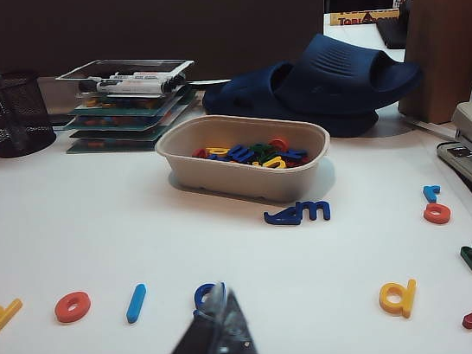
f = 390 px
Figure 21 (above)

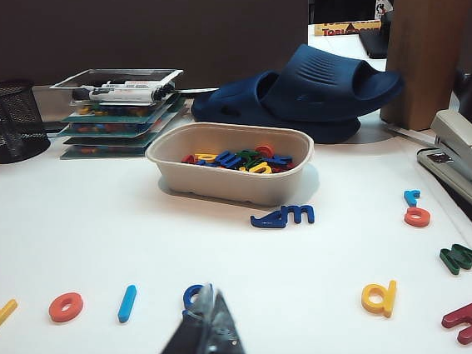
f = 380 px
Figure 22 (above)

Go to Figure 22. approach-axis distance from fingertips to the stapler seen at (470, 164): 26.5 cm
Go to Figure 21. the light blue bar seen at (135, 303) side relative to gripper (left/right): Left
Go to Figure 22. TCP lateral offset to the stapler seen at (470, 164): Right 23.0 cm
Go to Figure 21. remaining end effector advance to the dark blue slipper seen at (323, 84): 41.0 cm
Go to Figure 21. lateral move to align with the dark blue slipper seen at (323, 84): Right 8.3 cm
